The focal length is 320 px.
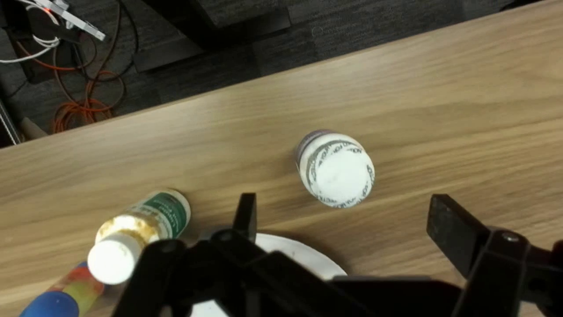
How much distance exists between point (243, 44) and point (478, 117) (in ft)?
3.79

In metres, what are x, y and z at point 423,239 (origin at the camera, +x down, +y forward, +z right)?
(0.071, 0.289, 0.126)

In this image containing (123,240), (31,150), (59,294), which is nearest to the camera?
(123,240)

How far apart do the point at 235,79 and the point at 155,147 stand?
3.632 ft

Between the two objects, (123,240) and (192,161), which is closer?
(123,240)

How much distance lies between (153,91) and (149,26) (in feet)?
0.83

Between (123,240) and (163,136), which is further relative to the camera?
(163,136)

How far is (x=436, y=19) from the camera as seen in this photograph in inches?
51.23

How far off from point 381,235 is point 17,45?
5.275 feet

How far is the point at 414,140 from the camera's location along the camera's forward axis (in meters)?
0.27

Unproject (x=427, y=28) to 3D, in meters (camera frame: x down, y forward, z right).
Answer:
(-0.536, 1.309, 0.584)

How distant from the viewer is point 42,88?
51.88 inches

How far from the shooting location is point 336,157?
19.0cm

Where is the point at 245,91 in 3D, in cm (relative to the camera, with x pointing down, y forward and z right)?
(-5.6, 26.3, -3.1)

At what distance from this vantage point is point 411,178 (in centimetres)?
27.9

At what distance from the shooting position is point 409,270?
0.29 metres

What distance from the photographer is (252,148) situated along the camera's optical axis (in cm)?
27.2

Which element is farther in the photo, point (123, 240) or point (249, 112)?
point (249, 112)

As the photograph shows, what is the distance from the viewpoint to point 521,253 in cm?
10.5

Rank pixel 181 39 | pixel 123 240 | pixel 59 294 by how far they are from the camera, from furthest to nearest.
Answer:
1. pixel 181 39
2. pixel 59 294
3. pixel 123 240

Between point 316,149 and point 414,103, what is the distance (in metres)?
0.12

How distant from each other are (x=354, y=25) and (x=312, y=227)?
1.21 m

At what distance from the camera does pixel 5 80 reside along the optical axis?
131.2 cm
